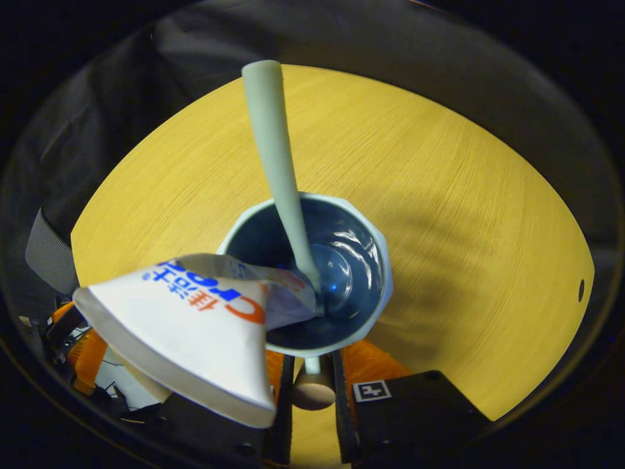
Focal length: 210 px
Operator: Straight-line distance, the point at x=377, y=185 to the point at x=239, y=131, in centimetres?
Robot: About 21.2 centimetres
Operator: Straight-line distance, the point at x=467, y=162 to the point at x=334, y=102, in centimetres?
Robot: About 22.0 centimetres
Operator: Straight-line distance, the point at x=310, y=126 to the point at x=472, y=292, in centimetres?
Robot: About 29.8 centimetres
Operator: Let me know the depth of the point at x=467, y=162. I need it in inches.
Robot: About 8.5 inches
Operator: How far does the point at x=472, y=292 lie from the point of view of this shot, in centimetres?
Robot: About 16.4 centimetres
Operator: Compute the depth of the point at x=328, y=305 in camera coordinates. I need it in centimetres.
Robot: About 11.2 centimetres
